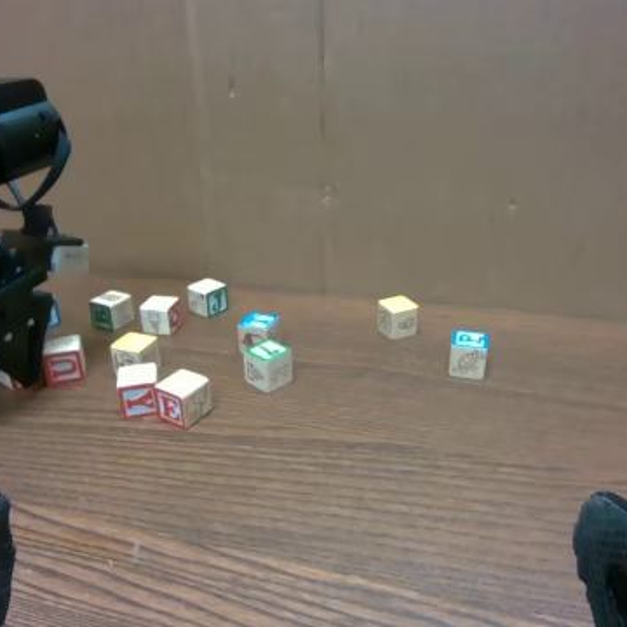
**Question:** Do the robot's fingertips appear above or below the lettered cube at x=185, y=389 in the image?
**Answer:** below

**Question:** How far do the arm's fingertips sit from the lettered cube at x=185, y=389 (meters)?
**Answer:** 0.340

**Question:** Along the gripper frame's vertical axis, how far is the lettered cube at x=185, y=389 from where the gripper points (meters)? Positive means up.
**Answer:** -0.157

